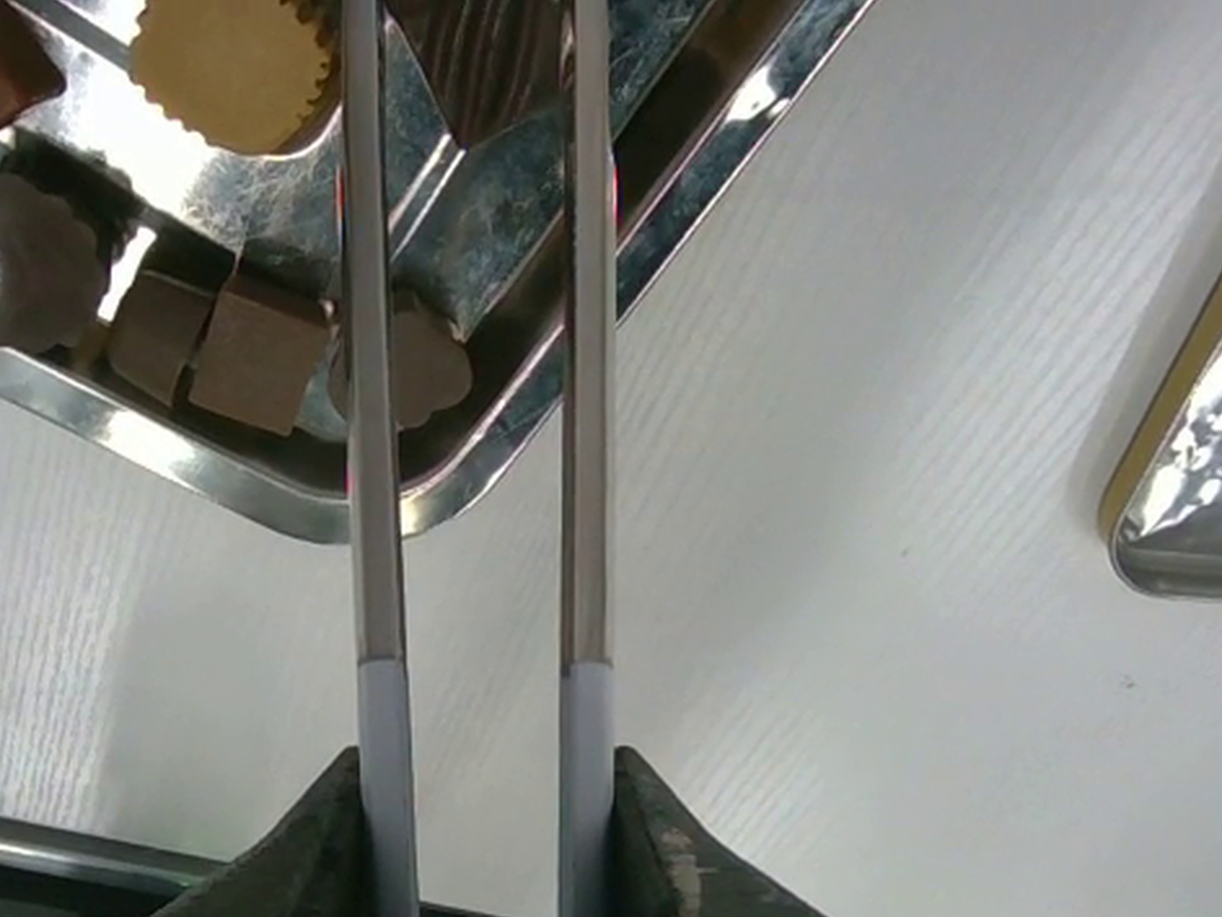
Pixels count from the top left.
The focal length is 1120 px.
> If a hand at the photo's centre retreats from the brown chunk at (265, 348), does it go right or left?
right
> Is the strip of image to the left of the brown chunk wider than the strip to its right?
no
